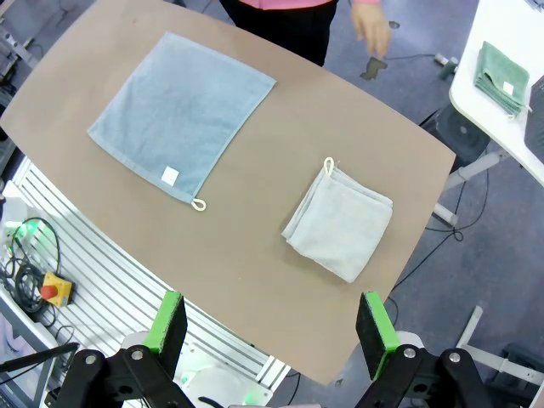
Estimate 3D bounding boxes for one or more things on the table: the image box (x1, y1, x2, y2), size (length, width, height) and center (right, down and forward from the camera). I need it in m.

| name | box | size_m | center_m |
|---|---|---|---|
| folded white cloth | [282, 157, 393, 283] | [0.191, 0.172, 0.046] | [0.133, 0.033, 0.588] |

